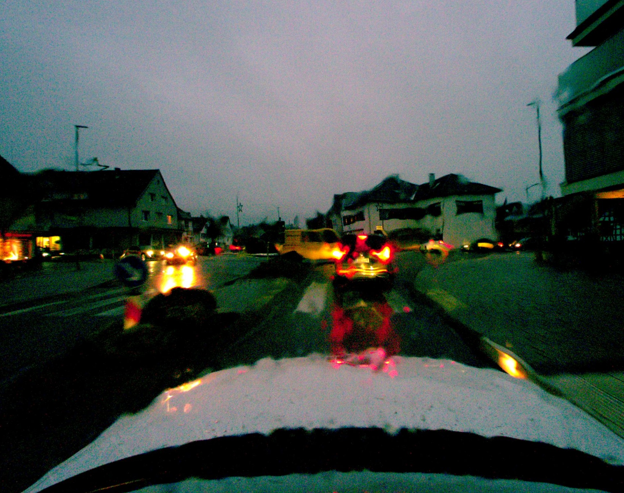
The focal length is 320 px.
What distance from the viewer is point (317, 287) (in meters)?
9.66

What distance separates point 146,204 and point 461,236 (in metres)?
43.4

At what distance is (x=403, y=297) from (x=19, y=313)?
27.8ft

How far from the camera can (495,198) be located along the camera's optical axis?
39.7 meters

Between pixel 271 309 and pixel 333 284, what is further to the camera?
pixel 333 284

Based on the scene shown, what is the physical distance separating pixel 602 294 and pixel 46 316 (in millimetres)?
11508

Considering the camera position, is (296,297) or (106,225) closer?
(296,297)

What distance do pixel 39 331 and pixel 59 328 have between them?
28cm

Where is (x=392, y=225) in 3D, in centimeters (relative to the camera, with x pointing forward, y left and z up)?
(4759, -1257, 326)

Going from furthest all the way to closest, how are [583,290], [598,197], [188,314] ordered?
[598,197], [583,290], [188,314]

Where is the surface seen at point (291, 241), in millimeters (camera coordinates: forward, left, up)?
(18098, 1026, 287)

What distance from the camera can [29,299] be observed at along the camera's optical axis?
936 centimetres

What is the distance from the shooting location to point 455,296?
24.2 ft

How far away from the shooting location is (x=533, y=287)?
749 cm

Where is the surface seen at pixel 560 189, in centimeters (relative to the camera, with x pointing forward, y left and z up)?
(1182, -1019, 228)

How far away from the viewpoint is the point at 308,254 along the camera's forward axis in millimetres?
17938

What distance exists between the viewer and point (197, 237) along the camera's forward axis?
7099 centimetres

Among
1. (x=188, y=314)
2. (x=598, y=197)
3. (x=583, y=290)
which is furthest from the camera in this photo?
(x=598, y=197)

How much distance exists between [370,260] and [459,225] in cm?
3613

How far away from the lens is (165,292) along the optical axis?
20.0 ft

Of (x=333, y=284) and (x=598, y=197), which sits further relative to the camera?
(x=598, y=197)

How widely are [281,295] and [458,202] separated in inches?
1513

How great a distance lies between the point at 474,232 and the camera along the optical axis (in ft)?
130
